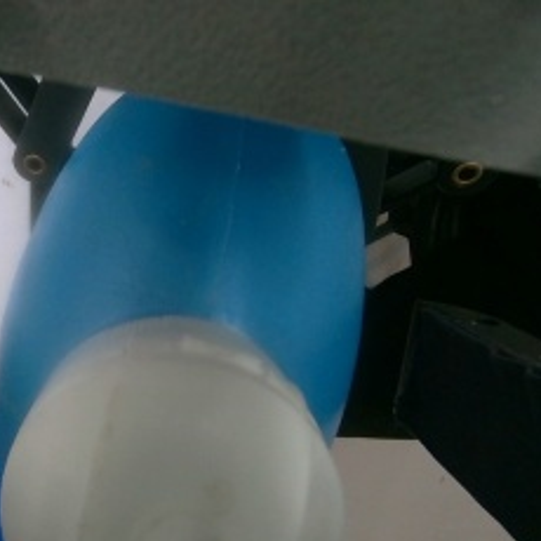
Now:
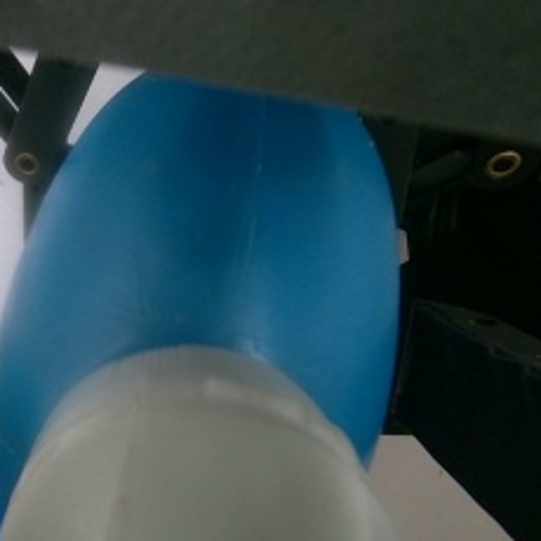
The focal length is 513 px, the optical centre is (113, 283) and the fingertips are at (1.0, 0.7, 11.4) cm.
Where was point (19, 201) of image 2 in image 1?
[26, 199]
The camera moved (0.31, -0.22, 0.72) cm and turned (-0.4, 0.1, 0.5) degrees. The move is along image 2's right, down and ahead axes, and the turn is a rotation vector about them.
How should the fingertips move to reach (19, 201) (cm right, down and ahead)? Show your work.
Match in image 1: (26, 199)
Lens distortion: small
Without the rotation = (26, 199) rotated by (0.4, -0.1, -0.5) degrees = (24, 196)
Parallax in x = 24 − 19 = 5 px, too small to triangulate
Depth ≈ 33.2 cm
Right of the camera = (x − centre x) × depth ÷ focal length = (19 − 113) × 33.2 ÷ 513 = -6.1 cm
Down from the camera = (y − centre y) × depth ÷ focal length = (201 − 283) × 33.2 ÷ 513 = -5.3 cm
Offset = (right, down, depth) − fingertips = (-6.1, -5.3, 33.2) − (1.0, 0.7, 11.4) = (-7.1, -6.0, 21.8) cm
Between the fingers? no
